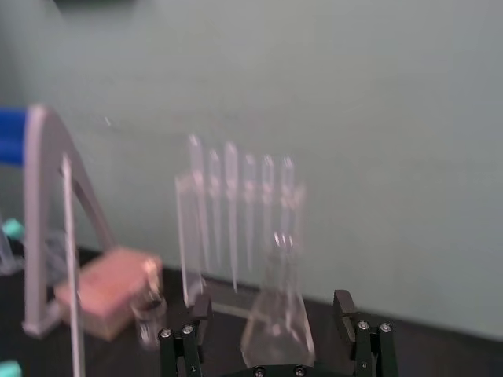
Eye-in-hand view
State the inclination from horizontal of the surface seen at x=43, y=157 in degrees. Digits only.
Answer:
89
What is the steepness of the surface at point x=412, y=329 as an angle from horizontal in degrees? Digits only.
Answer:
0
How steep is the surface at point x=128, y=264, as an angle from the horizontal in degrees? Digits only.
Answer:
0
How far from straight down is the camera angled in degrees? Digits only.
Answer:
68
